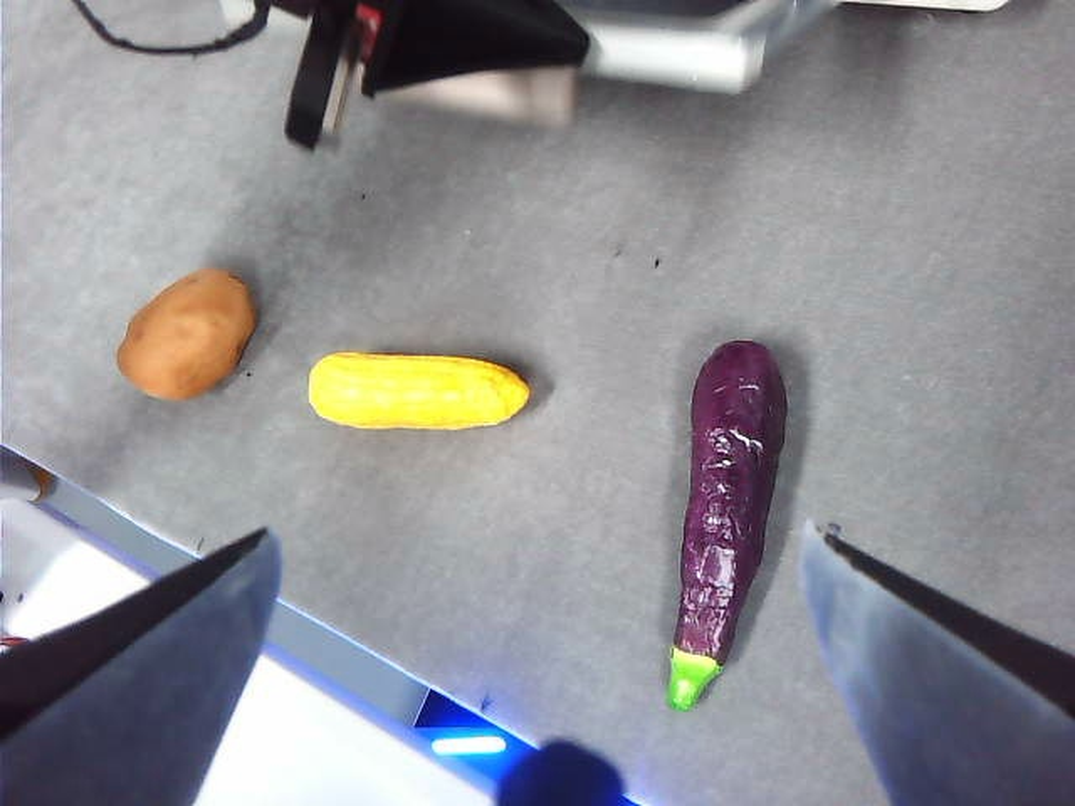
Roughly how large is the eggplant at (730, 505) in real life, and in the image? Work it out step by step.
Actual span ~ 15.2 cm
Opposite edges: (716, 677), (744, 341)
Span in the image = sqrt((744 - 716)**2 + (677 - 341)**2) = 337 px
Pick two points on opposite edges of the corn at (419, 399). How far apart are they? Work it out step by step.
Actual span ~ 4.0 cm
Opposite edges: (418, 428), (421, 354)
Span in the image = sqrt((421 - 418)**2 + (428 - 354)**2) = 74 px
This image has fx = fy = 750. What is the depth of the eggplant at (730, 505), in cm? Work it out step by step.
Distance from the camera = focal length * actual span / span in the image = 750 * 15.2 / 337 = 33.8 cm
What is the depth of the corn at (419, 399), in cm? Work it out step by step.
Distance from the camera = focal length * actual span / span in the image = 750 * 4.0 / 74 = 40.5 cm
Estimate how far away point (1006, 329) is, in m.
0.342
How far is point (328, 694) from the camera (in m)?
0.420
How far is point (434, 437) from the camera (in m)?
0.437
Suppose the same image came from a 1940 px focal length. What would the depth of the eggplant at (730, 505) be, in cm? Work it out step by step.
Distance from the camera = focal length * actual span / span in the image = 1940 * 15.2 / 337 = 87.5 cm
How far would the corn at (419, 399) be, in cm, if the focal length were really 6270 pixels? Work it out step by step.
Distance from the camera = focal length * actual span / span in the image = 6270 * 4.0 / 74 = 338.9 cm
